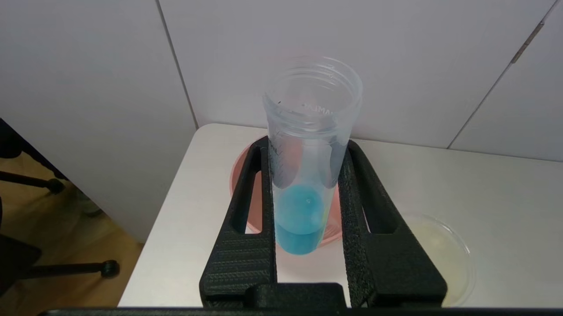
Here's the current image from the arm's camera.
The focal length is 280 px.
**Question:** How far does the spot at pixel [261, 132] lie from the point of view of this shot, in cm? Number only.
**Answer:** 45.4

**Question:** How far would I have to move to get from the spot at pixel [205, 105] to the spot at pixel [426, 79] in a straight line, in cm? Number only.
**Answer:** 30.7

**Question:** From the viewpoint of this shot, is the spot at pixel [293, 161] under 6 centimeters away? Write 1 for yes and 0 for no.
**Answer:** 0

